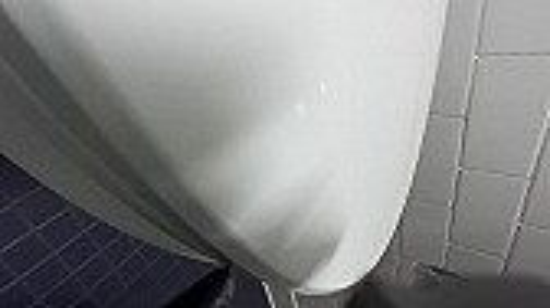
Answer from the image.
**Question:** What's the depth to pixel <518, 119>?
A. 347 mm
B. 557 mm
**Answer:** A.

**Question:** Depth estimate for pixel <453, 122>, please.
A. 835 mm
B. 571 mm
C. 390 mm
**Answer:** C.

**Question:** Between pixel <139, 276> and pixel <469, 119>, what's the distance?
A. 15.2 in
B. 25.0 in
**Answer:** B.

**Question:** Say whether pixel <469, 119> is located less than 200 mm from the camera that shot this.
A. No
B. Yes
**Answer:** A.

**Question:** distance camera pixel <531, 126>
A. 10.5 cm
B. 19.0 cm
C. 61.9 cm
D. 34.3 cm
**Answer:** D.

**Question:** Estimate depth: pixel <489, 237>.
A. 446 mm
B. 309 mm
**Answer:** A.

